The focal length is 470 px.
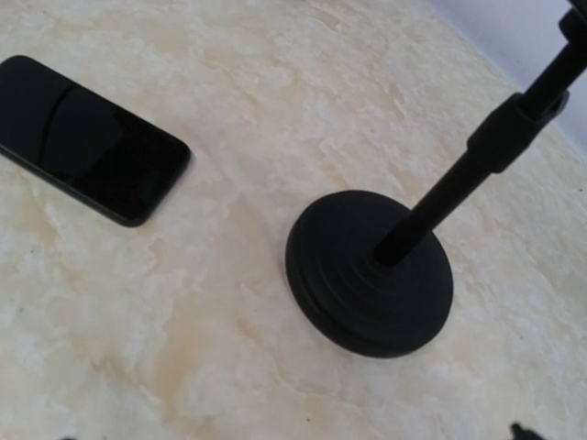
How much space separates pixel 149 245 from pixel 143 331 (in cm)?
5.0

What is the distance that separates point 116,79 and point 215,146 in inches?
3.52

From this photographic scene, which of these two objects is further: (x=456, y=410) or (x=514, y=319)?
(x=514, y=319)

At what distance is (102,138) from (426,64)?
34.2 centimetres

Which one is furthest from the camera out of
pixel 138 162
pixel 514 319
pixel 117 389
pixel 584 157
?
pixel 584 157

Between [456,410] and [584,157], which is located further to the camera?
[584,157]

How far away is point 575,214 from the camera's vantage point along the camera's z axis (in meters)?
0.416

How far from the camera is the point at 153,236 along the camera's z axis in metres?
0.258

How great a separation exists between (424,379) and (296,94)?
23.2cm

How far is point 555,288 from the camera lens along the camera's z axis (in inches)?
13.70

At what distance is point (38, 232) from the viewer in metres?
0.235

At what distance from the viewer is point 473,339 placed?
29.3cm

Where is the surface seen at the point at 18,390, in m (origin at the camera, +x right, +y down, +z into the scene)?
(-0.124, 0.079, 0.190)

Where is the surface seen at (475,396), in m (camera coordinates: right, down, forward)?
(0.116, 0.109, 0.269)

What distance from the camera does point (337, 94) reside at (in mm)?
384

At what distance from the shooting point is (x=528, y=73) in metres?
0.528

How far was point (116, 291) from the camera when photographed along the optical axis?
0.233 meters

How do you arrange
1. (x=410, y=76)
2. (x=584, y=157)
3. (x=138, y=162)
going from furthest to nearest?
1. (x=584, y=157)
2. (x=410, y=76)
3. (x=138, y=162)

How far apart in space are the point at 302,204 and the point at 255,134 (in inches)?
2.51

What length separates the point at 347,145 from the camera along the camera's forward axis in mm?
353

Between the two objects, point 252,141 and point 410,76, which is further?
point 410,76

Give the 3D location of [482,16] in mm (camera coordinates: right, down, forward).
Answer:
(247, -259, 543)

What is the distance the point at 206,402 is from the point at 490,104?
417 mm
